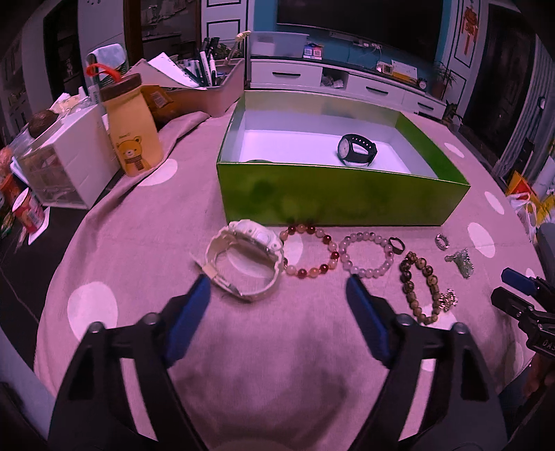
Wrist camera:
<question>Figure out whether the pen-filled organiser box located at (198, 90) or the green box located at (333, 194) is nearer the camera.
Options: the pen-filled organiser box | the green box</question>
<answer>the green box</answer>
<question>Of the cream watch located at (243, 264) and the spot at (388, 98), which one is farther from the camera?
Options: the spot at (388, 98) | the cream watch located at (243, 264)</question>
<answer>the spot at (388, 98)</answer>
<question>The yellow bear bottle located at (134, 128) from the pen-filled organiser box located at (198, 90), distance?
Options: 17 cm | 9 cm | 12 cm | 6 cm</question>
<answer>17 cm</answer>
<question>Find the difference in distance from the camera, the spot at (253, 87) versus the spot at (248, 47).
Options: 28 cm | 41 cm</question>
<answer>28 cm</answer>
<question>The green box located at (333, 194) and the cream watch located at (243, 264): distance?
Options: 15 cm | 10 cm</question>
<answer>10 cm</answer>
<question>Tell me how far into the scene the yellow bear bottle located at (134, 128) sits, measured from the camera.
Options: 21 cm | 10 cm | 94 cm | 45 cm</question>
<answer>21 cm</answer>
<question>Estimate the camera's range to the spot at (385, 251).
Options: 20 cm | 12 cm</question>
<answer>20 cm</answer>
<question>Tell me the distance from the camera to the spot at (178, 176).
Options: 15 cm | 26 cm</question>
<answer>26 cm</answer>
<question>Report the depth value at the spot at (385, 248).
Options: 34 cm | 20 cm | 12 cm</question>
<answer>20 cm</answer>
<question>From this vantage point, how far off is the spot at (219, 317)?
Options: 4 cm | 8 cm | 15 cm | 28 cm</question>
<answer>15 cm</answer>
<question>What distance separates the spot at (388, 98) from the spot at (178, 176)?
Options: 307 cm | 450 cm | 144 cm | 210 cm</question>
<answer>210 cm</answer>
